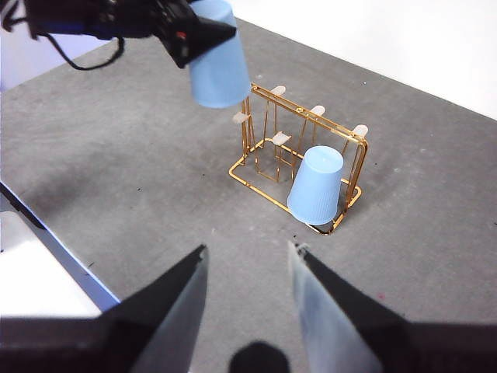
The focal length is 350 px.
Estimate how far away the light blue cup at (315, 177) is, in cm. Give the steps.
Real size ≈ 12.4 cm
Edge pixels: (309, 224), (320, 146)
Size in the image = √((320 - 309)² + (224 - 146)²) = 79 px
Distance = focal length × real size / size in the image = 350 × 12.4 / 79 = 54.9 cm
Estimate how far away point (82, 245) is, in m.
0.568
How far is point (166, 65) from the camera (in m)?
0.886
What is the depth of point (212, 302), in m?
0.513
